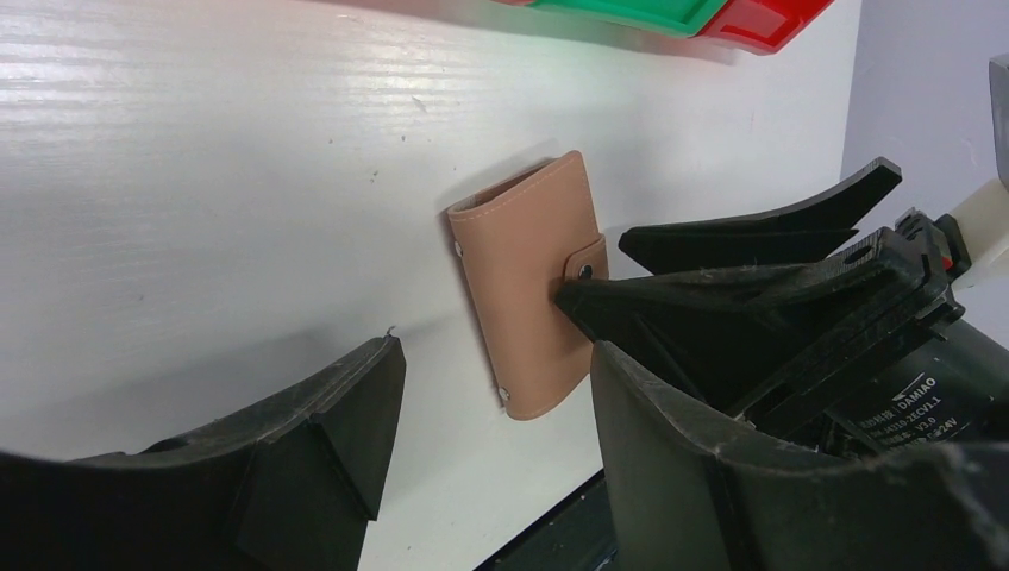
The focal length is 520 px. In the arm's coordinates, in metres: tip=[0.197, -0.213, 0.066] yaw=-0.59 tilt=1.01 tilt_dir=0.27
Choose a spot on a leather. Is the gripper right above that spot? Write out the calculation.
Leather: pixel (531, 238)
Going straight down, the gripper lands at: (382, 313)
Gap right in the picture ≈ 0.058 m
Gap up in the picture ≈ 0.025 m
Picture right, in the arm's axes = (cos(yaw), sin(yaw)) = (cos(-0.59), sin(-0.59)) = (0.831, -0.556)
Picture up, in the arm's axes = (-sin(yaw), cos(yaw)) = (0.556, 0.831)
Move = gap right × picture right + gap up × picture up = 0.058 × (0.831, -0.556) + 0.025 × (0.556, 0.831) = (0.062, -0.011) m
Goal = tip + move = (0.197, -0.213) + (0.062, -0.011) = (0.259, -0.224) m
Distance to move = √(0.062² + (-0.011)²) = 0.063 m
Lined up (within 0.02 m)? 0.063 ≥ 0.02, so no
